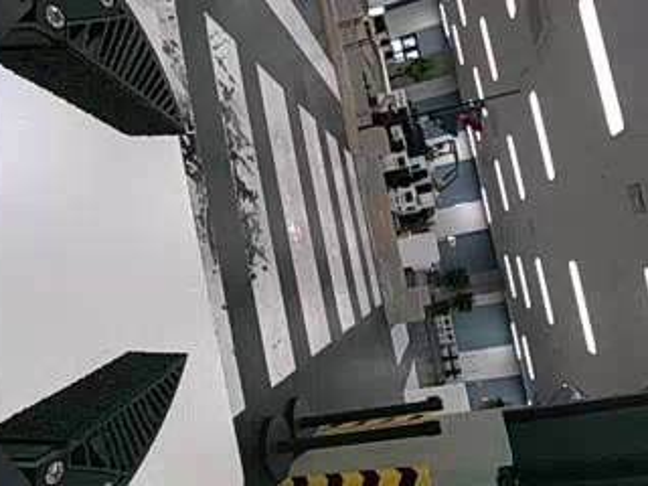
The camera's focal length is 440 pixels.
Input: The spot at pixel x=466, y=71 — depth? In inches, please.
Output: approx. 460.6 in
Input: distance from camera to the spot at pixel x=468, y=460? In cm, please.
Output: approx. 216.5 cm
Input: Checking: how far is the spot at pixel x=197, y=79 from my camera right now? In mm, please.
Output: approx. 2397 mm
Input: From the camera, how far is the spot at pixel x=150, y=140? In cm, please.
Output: approx. 61.0 cm
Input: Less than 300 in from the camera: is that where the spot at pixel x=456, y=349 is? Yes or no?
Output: no
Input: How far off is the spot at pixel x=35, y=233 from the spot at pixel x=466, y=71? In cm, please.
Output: approx. 1287.7 cm
